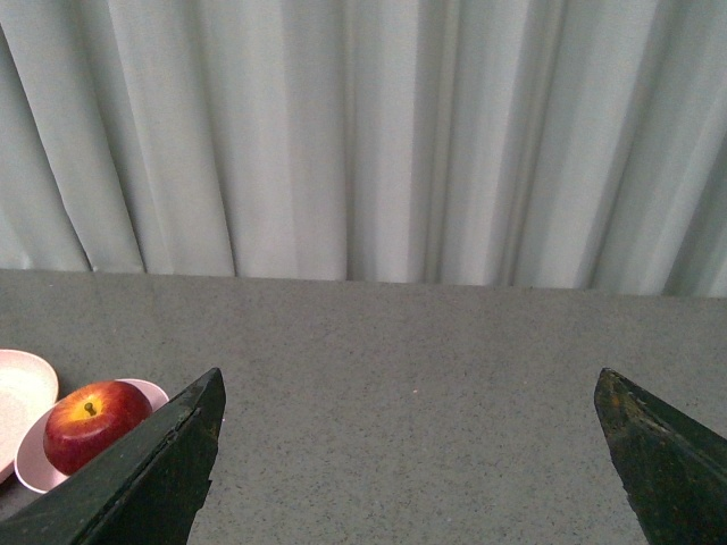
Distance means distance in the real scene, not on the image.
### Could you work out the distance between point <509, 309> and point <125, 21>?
23.6 in.

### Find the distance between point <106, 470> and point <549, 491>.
16.4 in.

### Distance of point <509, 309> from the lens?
25.2 in.

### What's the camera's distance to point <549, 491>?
15.6 in.

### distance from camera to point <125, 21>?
20.1 in.

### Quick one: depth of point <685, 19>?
21.1 in.

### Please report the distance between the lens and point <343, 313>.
24.7 in.

